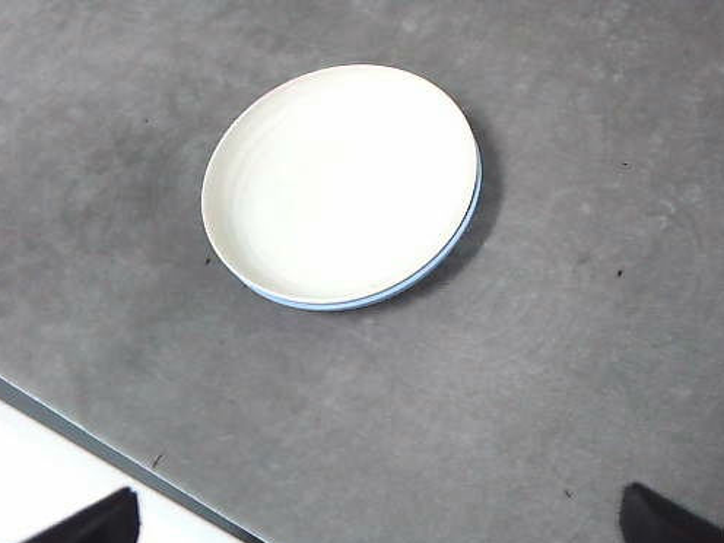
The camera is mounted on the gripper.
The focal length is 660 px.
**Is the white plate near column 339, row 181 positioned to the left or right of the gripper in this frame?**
left

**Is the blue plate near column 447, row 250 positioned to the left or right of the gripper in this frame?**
right

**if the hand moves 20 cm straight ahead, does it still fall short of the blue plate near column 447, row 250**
yes

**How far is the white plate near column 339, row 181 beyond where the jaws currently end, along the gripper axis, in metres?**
0.408 m

